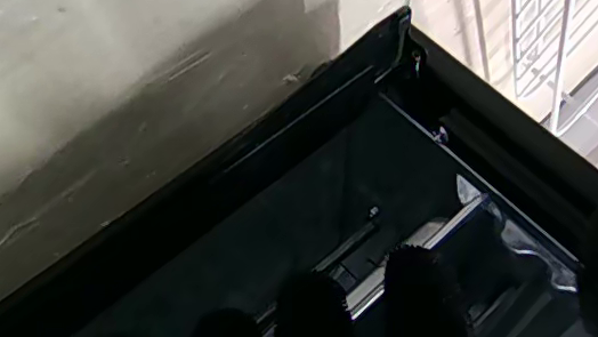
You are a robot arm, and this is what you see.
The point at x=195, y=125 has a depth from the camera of 8 in.
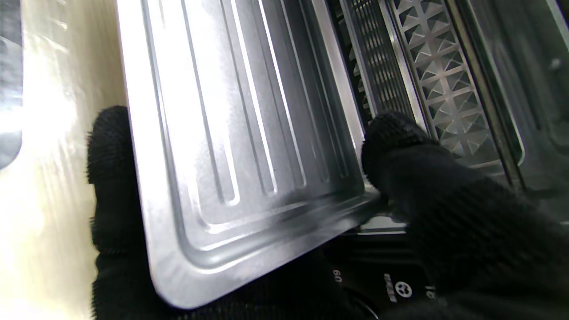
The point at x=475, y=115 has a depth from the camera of 8 in.
